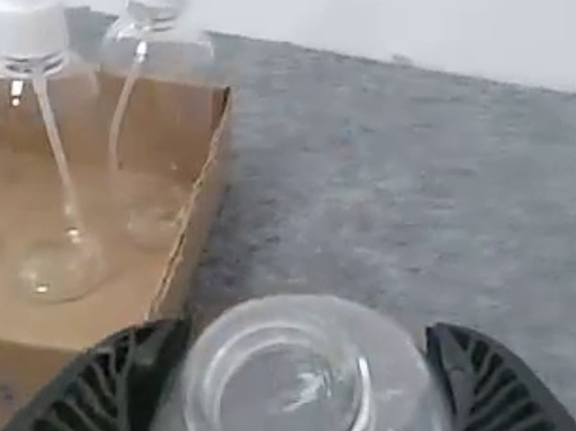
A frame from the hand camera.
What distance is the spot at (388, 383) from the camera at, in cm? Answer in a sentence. The spot at (388, 383) lies at roughly 11.7 cm from the camera.
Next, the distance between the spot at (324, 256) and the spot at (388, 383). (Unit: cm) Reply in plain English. Straight-line distance, the spot at (324, 256) to the spot at (388, 383): 25.7 cm.
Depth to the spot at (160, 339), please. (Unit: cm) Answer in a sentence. The distance from the camera to the spot at (160, 339) is 11.9 cm.
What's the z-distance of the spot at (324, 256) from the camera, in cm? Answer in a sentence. From the viewpoint of this photo, the spot at (324, 256) is 37.4 cm away.
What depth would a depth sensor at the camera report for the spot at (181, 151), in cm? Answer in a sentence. The range from the camera to the spot at (181, 151) is 39.2 cm.
